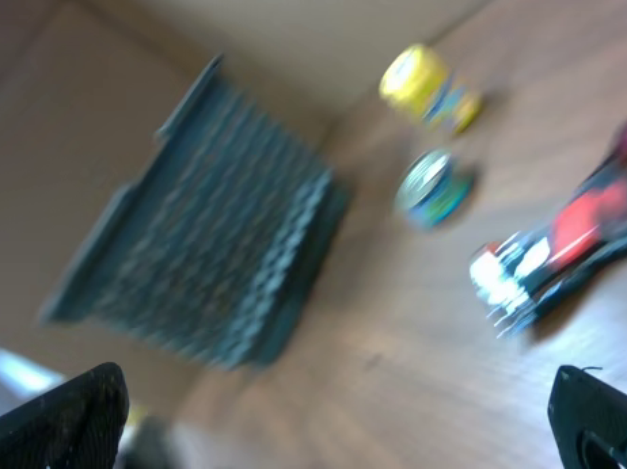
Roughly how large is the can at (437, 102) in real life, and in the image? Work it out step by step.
Real size ≈ 10.8 cm
Opposite edges: (394, 61), (463, 128)
Size in pixels = √((463 − 394)² + (128 − 61)²) = 96 px
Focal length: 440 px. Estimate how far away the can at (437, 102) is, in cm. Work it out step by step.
Distance = focal length × real size ÷ size in pixels = 440 × 10.8 ÷ 96 = 49.5 cm
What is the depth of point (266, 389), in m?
0.58
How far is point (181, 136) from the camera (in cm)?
57.2
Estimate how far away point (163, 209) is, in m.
0.55
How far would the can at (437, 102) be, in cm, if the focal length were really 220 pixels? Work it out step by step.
Distance = focal length × real size ÷ size in pixels = 220 × 10.8 ÷ 96 = 24.8 cm
